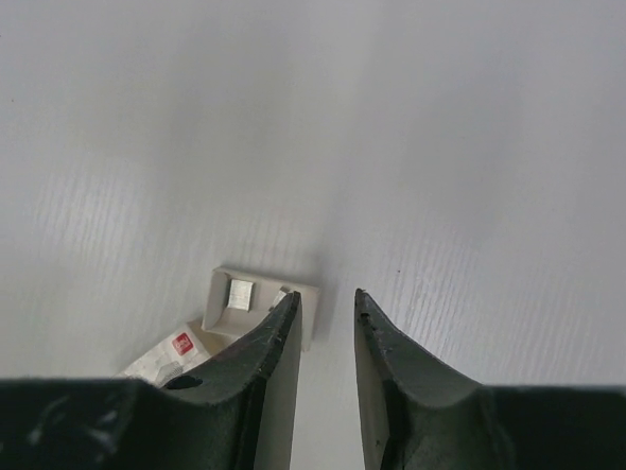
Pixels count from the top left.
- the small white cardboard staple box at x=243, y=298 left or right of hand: left
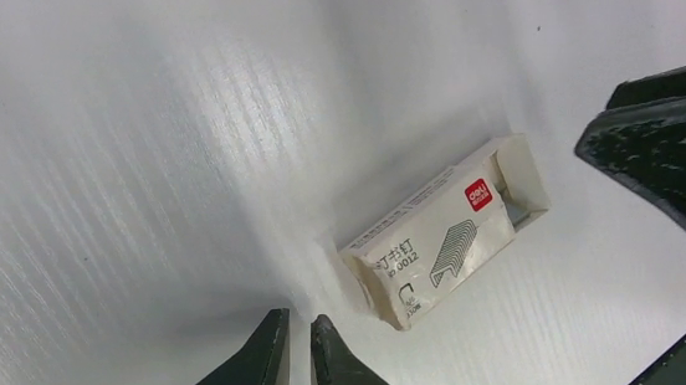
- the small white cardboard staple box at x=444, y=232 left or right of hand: right
